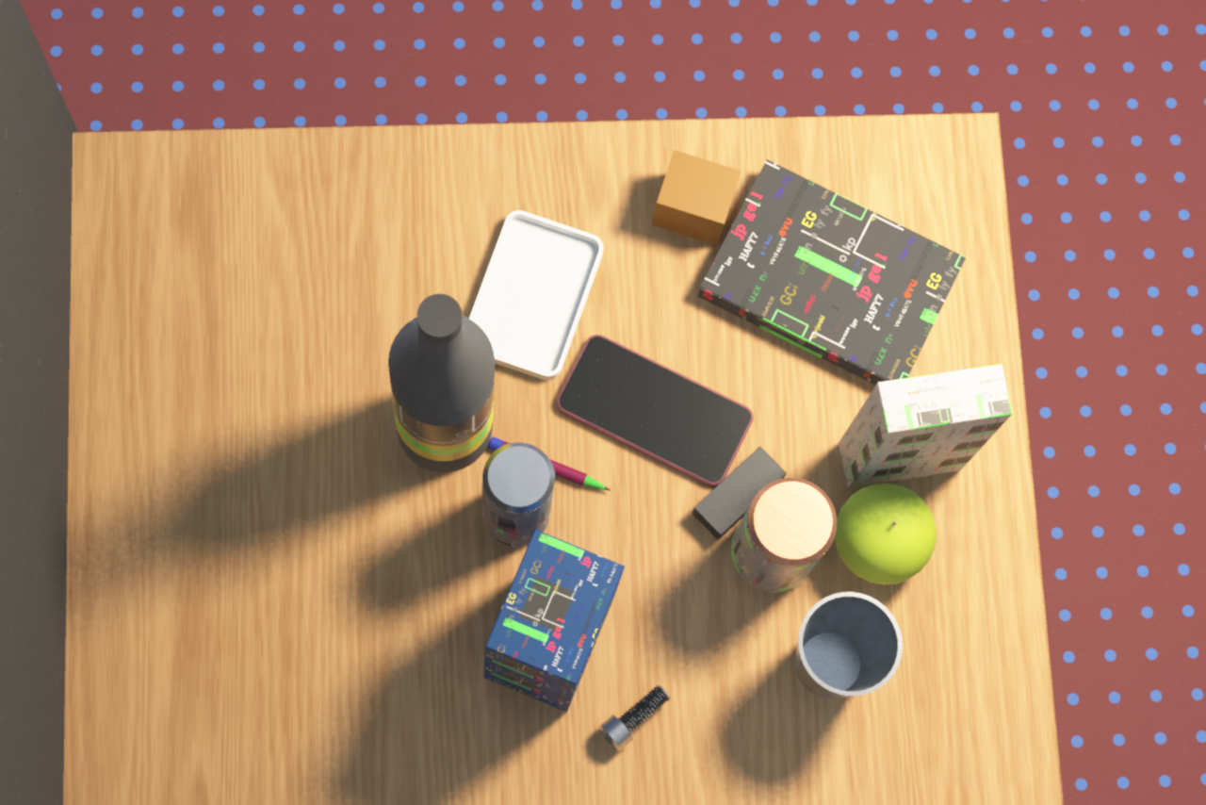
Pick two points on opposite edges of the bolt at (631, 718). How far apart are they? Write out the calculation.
True span ≈ 5.9 cm
Endpoints: (606, 740), (665, 691)
Apparent span = √((665 − 606)² + (740 − 691)²) = 77 px
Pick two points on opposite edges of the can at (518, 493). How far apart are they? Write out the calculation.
True span ≈ 5.1 cm
Endpoints: (482, 492), (552, 495)
Apparent span = √((552 − 482)² + (495 − 492)²) = 70 px
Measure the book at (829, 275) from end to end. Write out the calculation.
True span ≈ 17.9 cm
Endpoints: (731, 227), (932, 326)
Apparent span = √((932 − 731)² + (326 − 227)²) = 224 px
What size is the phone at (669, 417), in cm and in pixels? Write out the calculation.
True span ≈ 14.6 cm
Endpoints: (572, 369), (737, 451)
Apparent span = √((737 − 572)² + (451 − 369)²) = 184 px
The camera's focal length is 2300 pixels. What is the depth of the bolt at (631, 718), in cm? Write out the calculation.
Distance from the camera = focal length × true span ÷ apparent span = 2300 × 5.9 ÷ 77 = 176.2 cm
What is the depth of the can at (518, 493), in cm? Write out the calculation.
Distance from the camera = focal length × true span ÷ apparent span = 2300 × 5.1 ÷ 70 = 167.6 cm
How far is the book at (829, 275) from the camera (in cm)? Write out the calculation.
Distance from the camera = focal length × true span ÷ apparent span = 2300 × 17.9 ÷ 224 = 183.8 cm
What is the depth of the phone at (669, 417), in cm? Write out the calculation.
Distance from the camera = focal length × true span ÷ apparent span = 2300 × 14.6 ÷ 184 = 182.5 cm
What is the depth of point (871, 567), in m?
1.750
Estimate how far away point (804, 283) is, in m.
1.837
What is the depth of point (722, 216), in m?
1.816
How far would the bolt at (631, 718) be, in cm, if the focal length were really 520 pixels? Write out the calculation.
Distance from the camera = focal length × true span ÷ apparent span = 520 × 5.9 ÷ 77 = 39.8 cm
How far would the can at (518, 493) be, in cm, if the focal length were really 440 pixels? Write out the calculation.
Distance from the camera = focal length × true span ÷ apparent span = 440 × 5.1 ÷ 70 = 32.1 cm
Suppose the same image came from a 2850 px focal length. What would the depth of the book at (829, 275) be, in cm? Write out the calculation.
Distance from the camera = focal length × true span ÷ apparent span = 2850 × 17.9 ÷ 224 = 227.7 cm
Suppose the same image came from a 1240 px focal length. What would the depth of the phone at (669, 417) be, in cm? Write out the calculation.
Distance from the camera = focal length × true span ÷ apparent span = 1240 × 14.6 ÷ 184 = 98.4 cm
